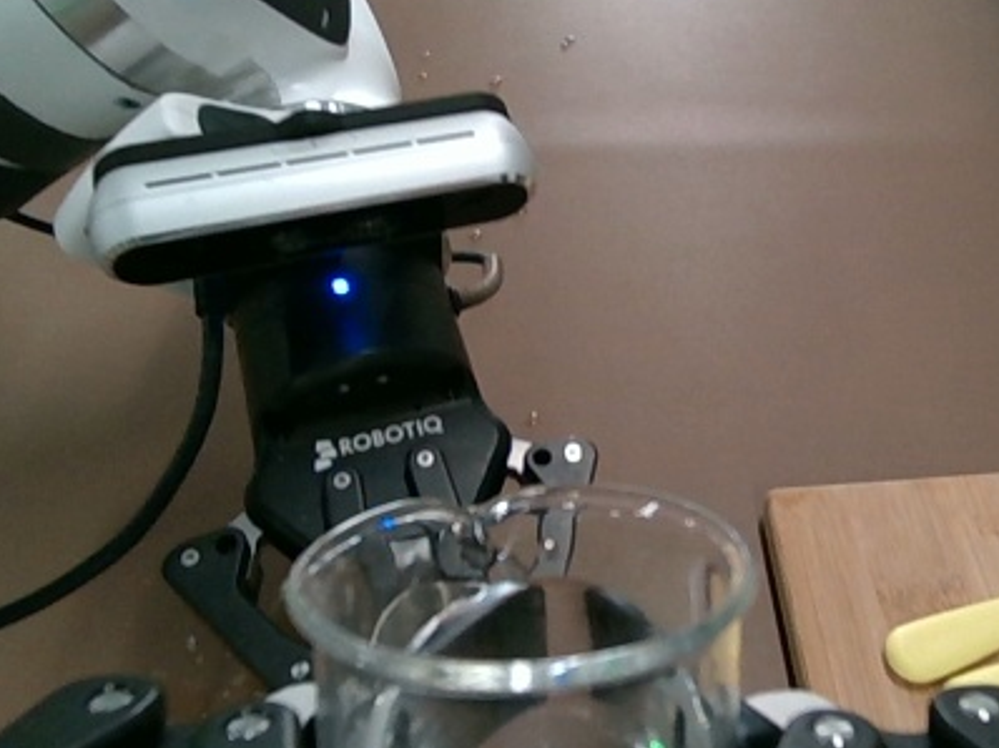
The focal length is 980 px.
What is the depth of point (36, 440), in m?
0.46
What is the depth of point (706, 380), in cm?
48.6
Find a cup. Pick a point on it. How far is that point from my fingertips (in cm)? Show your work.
Where the fingertips would meet: pixel (569, 641), depth ≈ 16.4 cm
Cup: pixel (508, 671), depth ≈ 10.4 cm
Forward = object depth − fingertip depth = 10.4 − 16.4 = -6.0 cm
Right of the fingertips ≈ -0.3 cm
Down from the fingertips ≈ -1.9 cm
Straight-line distance = √(forward² + right² + down²) = √((-6.0)² + (-0.3)² + (-1.9)²) = 6.3 cm
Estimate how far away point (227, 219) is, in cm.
22.7
